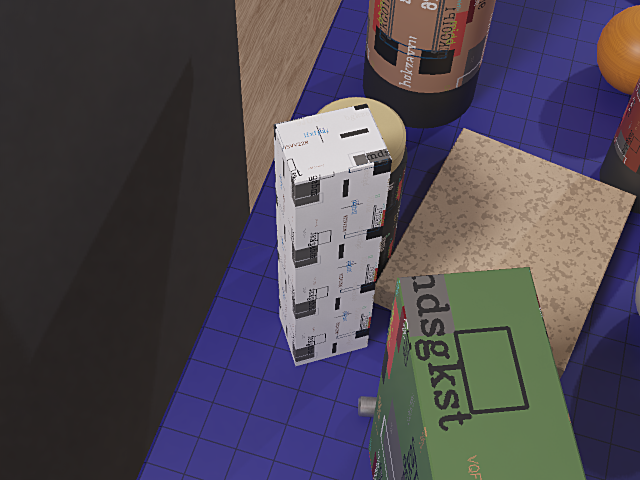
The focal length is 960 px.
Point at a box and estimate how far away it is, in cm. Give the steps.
Pixel: (515, 227)
Edges: (416, 213), (598, 287)
Size in the image = √((598 - 416)² + (287 - 213)²) = 196 px
Actual size ≈ 13.0 cm
Depth = focal length · actual size / size in the image = 960 · 13.0 / 196 = 63.7 cm
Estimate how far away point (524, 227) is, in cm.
65.3
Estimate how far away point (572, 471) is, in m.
0.371
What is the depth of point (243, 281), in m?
0.651
